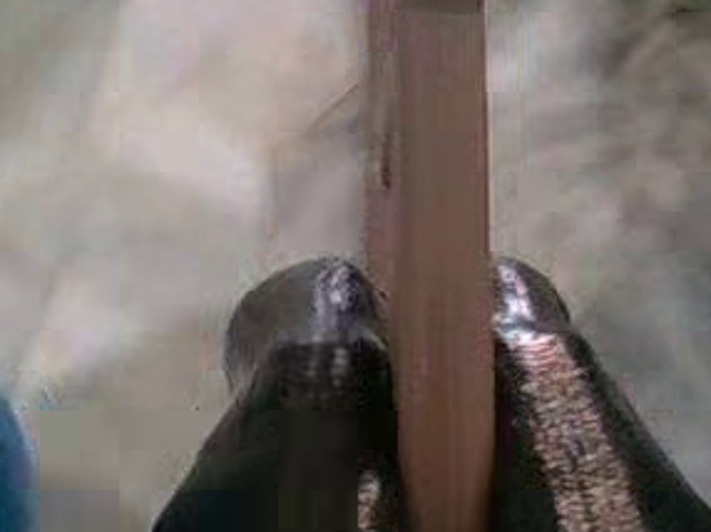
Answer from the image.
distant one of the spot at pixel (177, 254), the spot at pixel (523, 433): The spot at pixel (177, 254)
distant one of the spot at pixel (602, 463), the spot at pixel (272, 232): The spot at pixel (272, 232)
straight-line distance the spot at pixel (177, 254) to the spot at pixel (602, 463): 818 mm
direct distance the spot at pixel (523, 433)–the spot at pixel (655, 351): 885 mm
